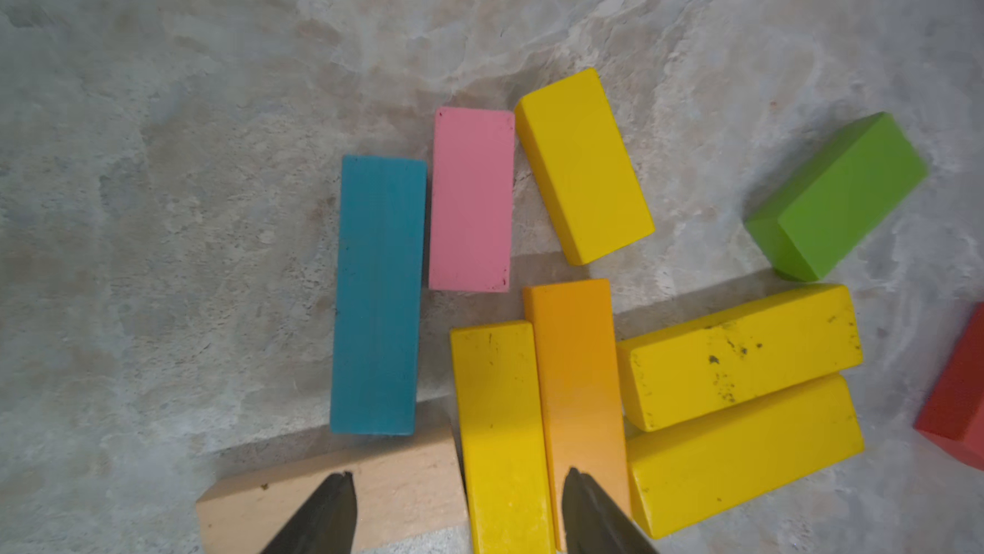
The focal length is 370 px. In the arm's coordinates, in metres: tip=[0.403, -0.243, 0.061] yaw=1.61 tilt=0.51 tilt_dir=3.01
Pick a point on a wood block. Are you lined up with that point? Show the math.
Wood block: at (398, 489)
Spot straight below the gripper: (451, 435)
Offset right in the picture ≈ -0.019 m
Offset up in the picture ≈ -0.016 m
Picture right, in the arm's axes = (cos(yaw), sin(yaw)) = (cos(1.61), sin(1.61)) = (-0.039, 0.999)
Picture up, in the arm's axes = (-sin(yaw), cos(yaw)) = (-0.999, -0.039)
Move = offset right * picture right + offset up * picture up = -0.019 * (-0.039, 0.999) + (-0.016) * (-0.999, -0.039) = (0.017, -0.018) m
Goal = tip + move = (0.403, -0.243) + (0.017, -0.018) = (0.420, -0.261) m
Length of the move = sqrt(0.017^2 + (-0.018)^2) = 0.025 m
Lined up (within 0.02 m)? 0.025 >= 0.02, so no
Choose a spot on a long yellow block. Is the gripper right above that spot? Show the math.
Long yellow block: at (498, 444)
Spot straight below the gripper: (451, 435)
Offset right in the picture ≈ 0.016 m
Offset up in the picture ≈ -0.003 m
Picture right, in the arm's axes = (cos(yaw), sin(yaw)) = (cos(1.61), sin(1.61)) = (-0.039, 0.999)
Picture up, in the arm's axes = (-sin(yaw), cos(yaw)) = (-0.999, -0.039)
Move = offset right * picture right + offset up * picture up = 0.016 * (-0.039, 0.999) + (-0.003) * (-0.999, -0.039) = (0.002, 0.016) m
Goal = tip + move = (0.403, -0.243) + (0.002, 0.016) = (0.405, -0.227) m
Length of the move = sqrt(0.002^2 + 0.016^2) = 0.016 m
Lined up (within 0.02 m)? 0.016 < 0.02, so yes
